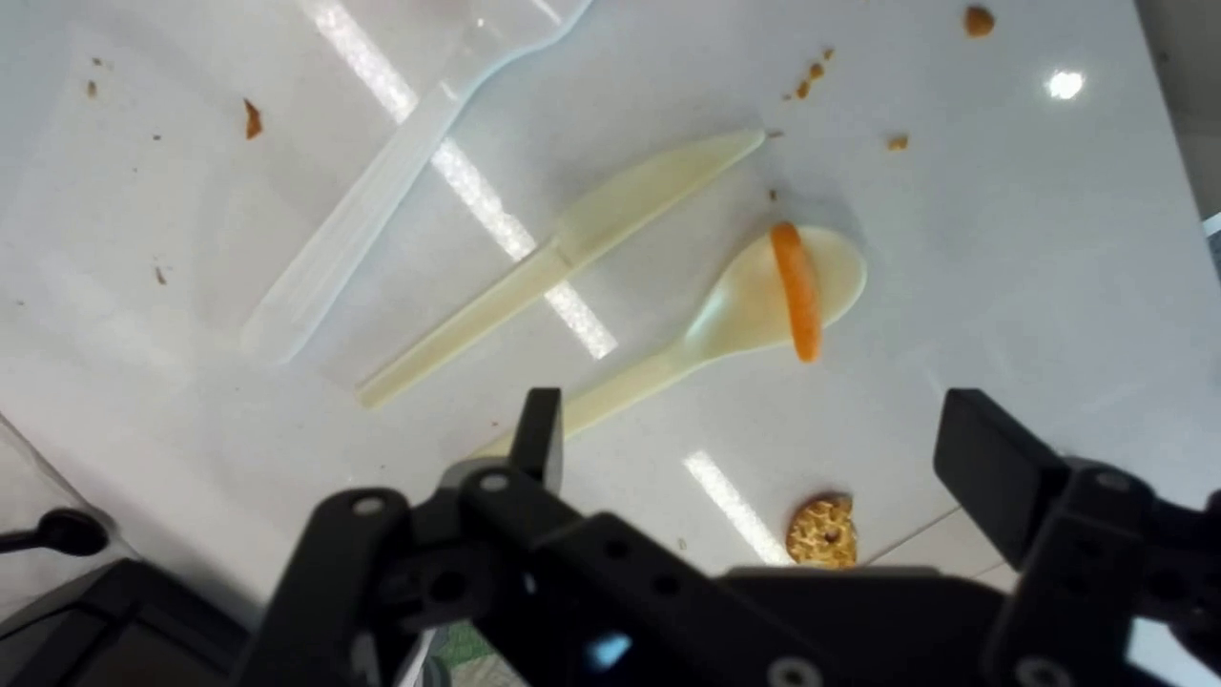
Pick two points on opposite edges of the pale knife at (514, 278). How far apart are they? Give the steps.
Physical size ≈ 13.2 cm
Edge pixels: (371, 376), (729, 133)
Size in pixels = √((729 - 371)² + (376 - 133)²) = 433 px
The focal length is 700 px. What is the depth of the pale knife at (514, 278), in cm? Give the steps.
Depth = focal length · physical size / size in pixels = 700 · 13.2 / 433 = 21.3 cm
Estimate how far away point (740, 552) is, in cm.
26.3
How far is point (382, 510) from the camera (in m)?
0.105
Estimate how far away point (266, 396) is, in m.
0.225
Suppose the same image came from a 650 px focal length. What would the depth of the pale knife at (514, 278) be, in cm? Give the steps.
Depth = focal length · physical size / size in pixels = 650 · 13.2 / 433 = 19.8 cm
